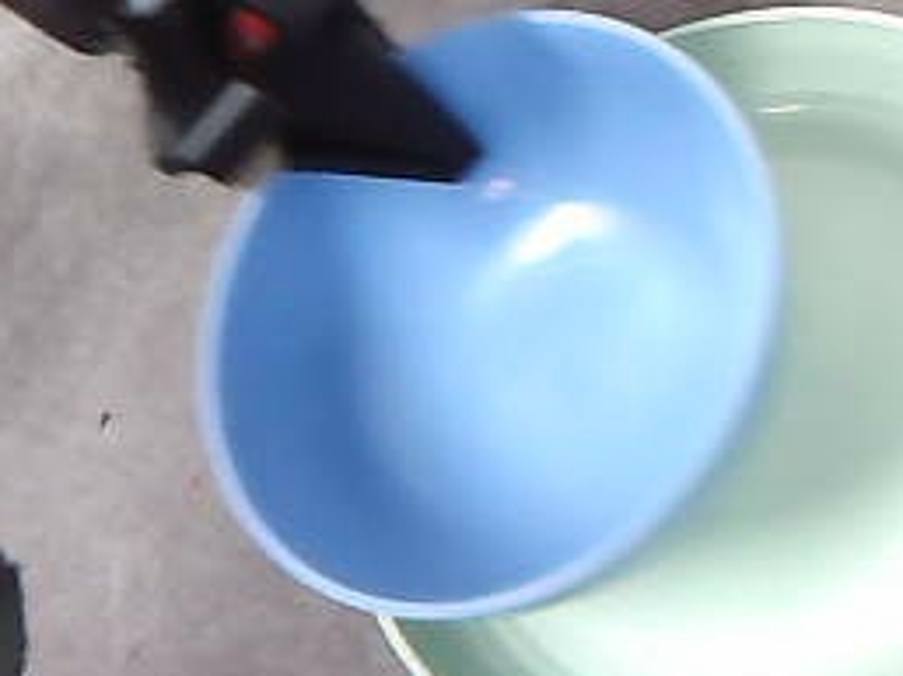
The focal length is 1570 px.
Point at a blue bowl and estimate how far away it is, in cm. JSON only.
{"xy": [470, 383], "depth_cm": 38.8}
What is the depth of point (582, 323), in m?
0.387
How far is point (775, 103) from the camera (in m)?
0.417
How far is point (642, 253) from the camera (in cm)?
38.4
